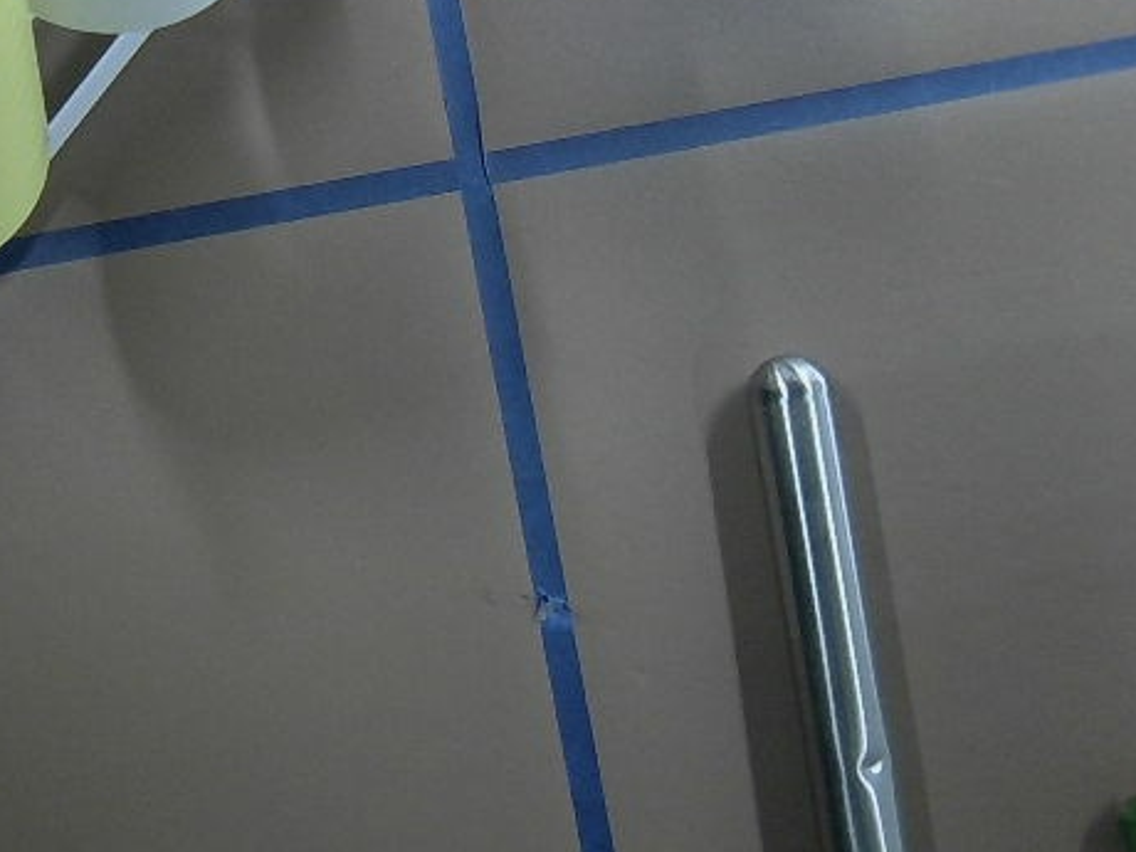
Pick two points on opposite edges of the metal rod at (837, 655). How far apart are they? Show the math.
Real span ≈ 1.9 cm
Edges: (805, 661), (871, 650)
Span in the image = √((871 - 805)² + (661 - 650)²) = 67 px
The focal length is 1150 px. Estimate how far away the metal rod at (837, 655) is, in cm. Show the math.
Distance = focal length × real span / span in the image = 1150 × 1.9 / 67 = 32.6 cm
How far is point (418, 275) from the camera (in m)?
0.344
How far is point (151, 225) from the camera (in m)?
0.343
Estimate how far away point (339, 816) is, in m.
0.344
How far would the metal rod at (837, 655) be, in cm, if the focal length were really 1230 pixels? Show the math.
Distance = focal length × real span / span in the image = 1230 × 1.9 / 67 = 34.9 cm
